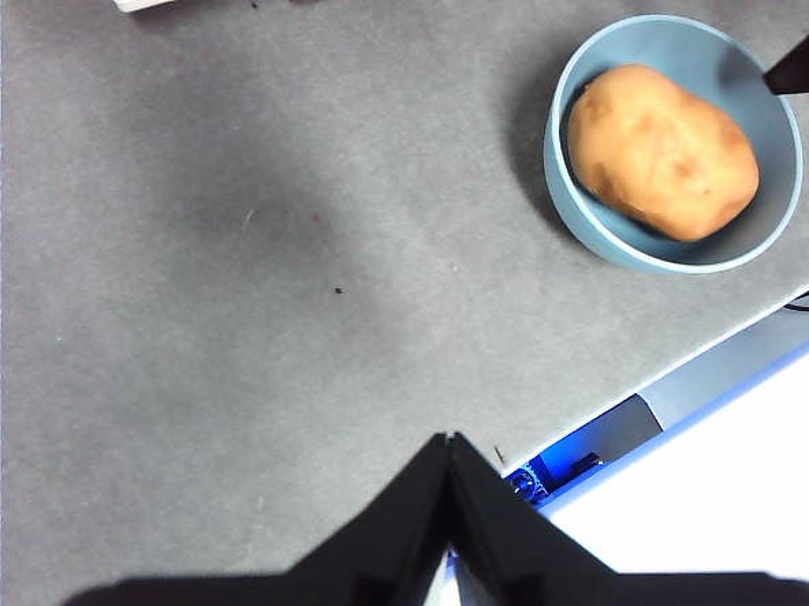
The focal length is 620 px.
Operator: Which thirds line would the potato at (657,150) have to cross the centre of the frame to reach: right or left?
A) left
B) right
Robot: A
Operator: Would a sideways shift to the camera's right take the gripper toward or away from the potato at (657,150)?
A) away from
B) toward
Robot: B
